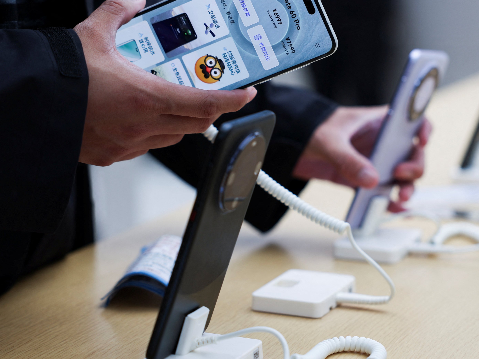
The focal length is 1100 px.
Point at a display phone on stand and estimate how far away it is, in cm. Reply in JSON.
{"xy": [212, 226], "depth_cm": 63.2}
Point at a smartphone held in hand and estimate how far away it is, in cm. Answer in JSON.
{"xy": [233, 28], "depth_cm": 72.2}
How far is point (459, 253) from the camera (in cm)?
90.0
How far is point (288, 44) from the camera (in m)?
0.712
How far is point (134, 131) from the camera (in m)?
0.668
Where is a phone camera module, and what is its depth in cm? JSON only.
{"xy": [242, 171], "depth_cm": 62.8}
